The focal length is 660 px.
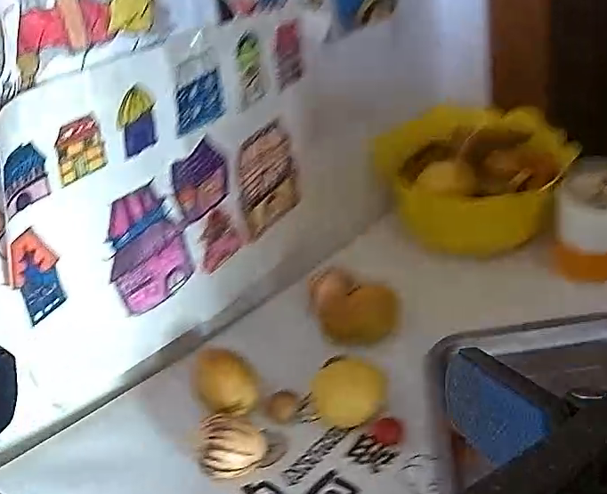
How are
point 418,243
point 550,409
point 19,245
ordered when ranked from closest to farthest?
1. point 550,409
2. point 19,245
3. point 418,243

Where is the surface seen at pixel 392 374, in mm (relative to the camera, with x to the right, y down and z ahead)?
(78, 110, 569)

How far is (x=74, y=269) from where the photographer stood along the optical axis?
49.2 centimetres

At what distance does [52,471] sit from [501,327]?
39.9cm

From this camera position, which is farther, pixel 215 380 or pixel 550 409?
pixel 215 380

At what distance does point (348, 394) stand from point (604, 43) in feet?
2.070

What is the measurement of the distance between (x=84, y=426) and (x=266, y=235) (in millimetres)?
244

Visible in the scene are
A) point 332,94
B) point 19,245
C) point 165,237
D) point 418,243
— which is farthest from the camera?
point 418,243

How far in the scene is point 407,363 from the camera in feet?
1.897

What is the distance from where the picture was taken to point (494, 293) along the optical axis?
2.091ft

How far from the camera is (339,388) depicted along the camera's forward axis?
508 millimetres

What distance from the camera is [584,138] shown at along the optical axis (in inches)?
33.18

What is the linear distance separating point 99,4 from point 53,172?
125 mm

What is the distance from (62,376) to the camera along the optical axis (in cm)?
51.3

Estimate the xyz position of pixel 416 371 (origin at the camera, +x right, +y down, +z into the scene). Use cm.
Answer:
(10.0, 10.9, 57.0)

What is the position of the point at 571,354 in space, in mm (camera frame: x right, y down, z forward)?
(237, 97, 551)

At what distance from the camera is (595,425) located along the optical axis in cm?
8.3

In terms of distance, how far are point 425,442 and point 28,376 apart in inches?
12.48

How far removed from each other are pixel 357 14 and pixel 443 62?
180 millimetres

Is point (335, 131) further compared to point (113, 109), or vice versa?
point (335, 131)

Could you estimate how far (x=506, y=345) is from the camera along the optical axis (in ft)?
1.864

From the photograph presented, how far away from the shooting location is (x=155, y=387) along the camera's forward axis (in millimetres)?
567

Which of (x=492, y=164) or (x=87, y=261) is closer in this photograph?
(x=87, y=261)
